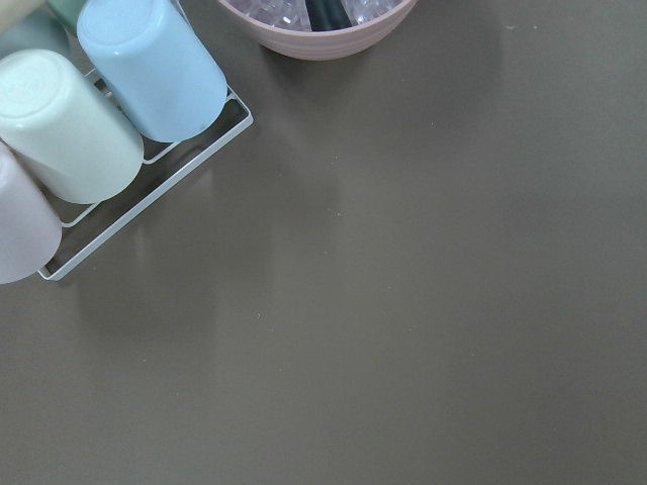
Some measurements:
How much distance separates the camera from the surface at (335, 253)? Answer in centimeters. about 40.9 cm
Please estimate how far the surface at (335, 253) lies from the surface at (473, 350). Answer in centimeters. about 14.2 cm
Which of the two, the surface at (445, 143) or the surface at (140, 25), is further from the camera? the surface at (445, 143)
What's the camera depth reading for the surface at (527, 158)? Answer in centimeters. about 41.8 cm
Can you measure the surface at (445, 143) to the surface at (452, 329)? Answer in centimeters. about 16.4 cm
